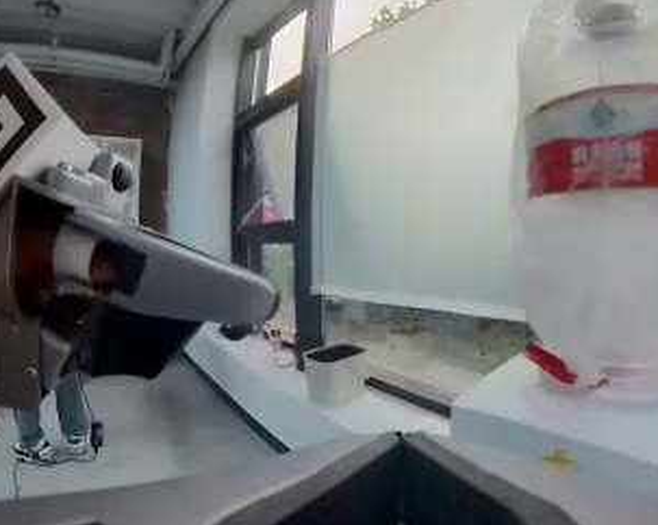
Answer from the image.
**what depth is pixel 646,372 at
Measure in m. Answer in JSON.**
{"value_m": 0.21}

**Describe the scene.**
A gripper fitted with a small camera and a black-and-white marker is seen in a room with large dark-framed windows and a pale blind. A big clear bottle with a red and white label stands on a white surface at the right, and a light-coloured bin-like container sits on the ledge below the window. A person's legs and shoes are visible in the background on the left.

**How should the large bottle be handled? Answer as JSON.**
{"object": "large clear bottle", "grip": "firm but gentle, without crushing the plastic", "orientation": "keep upright", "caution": "lift slowly, as it may be heavy"}

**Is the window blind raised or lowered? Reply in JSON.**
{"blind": "mostly lowered"}

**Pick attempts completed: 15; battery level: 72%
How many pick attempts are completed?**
15 pick attempts have been completed.

**How far is the bottle at 624,194 from where the picture was taken? Measure in m. Answer in JSON.**
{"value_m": 0.20}

